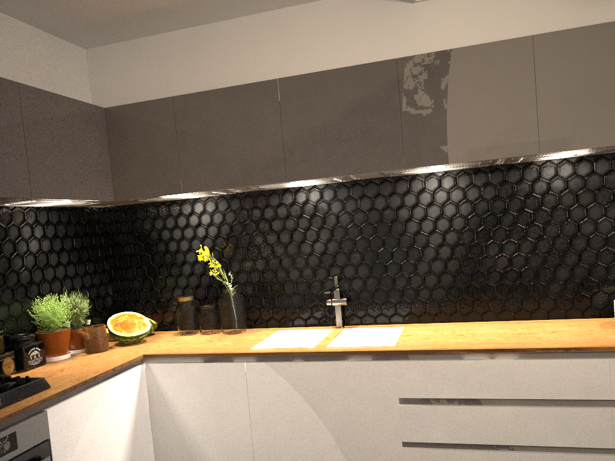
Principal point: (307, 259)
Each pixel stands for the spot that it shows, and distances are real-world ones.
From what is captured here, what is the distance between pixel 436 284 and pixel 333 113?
107cm

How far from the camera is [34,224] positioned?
2.89 meters

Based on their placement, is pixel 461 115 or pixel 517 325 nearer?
pixel 461 115

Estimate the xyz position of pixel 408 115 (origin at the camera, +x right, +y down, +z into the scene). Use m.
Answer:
(0.48, -0.69, 2.54)

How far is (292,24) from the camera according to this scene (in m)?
3.02

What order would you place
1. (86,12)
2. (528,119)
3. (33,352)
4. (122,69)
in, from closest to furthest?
1. (528,119)
2. (33,352)
3. (86,12)
4. (122,69)

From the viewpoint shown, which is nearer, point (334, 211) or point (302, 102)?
point (302, 102)

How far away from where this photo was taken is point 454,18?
9.13 feet

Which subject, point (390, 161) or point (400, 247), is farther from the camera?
point (400, 247)

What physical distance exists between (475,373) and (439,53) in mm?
1470

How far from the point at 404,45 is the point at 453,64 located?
1.62 feet

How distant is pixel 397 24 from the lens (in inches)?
113

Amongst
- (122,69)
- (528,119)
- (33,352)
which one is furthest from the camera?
(122,69)

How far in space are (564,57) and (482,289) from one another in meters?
1.18

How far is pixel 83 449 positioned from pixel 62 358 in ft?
2.18

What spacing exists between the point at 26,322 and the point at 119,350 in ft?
1.61

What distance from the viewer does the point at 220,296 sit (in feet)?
10.3

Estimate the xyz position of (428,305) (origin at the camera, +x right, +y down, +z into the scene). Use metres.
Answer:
(0.67, 0.25, 2.93)

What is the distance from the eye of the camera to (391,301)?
2.98 meters

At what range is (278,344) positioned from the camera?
10.0ft

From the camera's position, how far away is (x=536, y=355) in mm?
2255

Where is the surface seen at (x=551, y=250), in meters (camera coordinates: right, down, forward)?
(1.25, -0.05, 2.73)

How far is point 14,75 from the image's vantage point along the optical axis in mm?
2840
